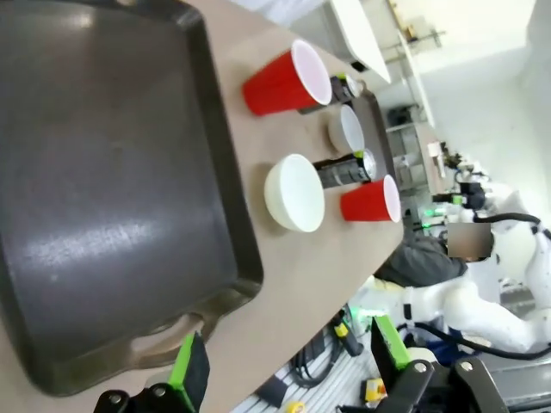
Question: How far does pixel (478, 130) lie from the point of view of this shot? Answer in millimetres.
Answer: Approx. 3169 mm.

Question: How far away from the viewer does pixel (39, 181) sit? Answer in millimetres.
Answer: Approx. 213 mm.

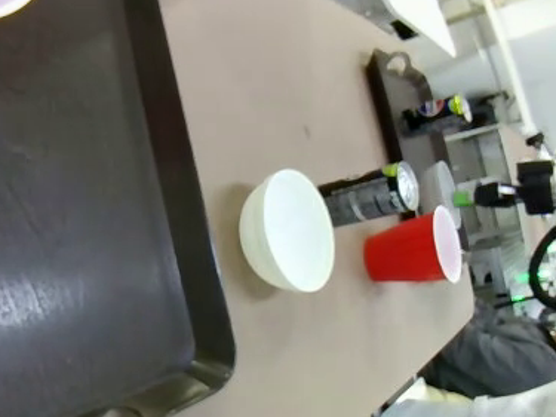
Question: How far does pixel (255, 159) lie from the point of view of this shot? Answer in millimetres.
Answer: Approx. 528 mm.

Question: How far away from the viewer does pixel (230, 103) sit? Answer in millimetres.
Answer: Approx. 516 mm.

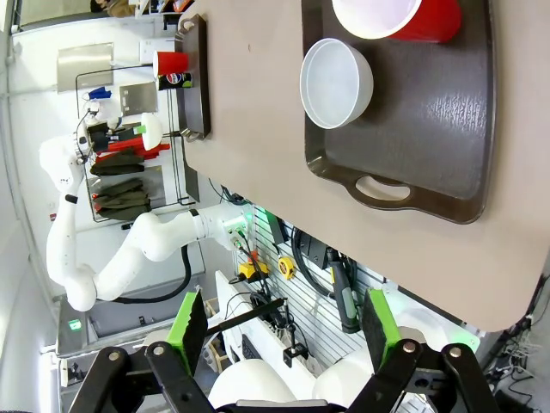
Question: How far does pixel (100, 96) lie from the point of view of this shot? Answer in millimetres.
Answer: Approx. 3273 mm.

Question: How far away from the viewer does pixel (22, 292) sit? Answer in millimetres.
Answer: Approx. 2804 mm.

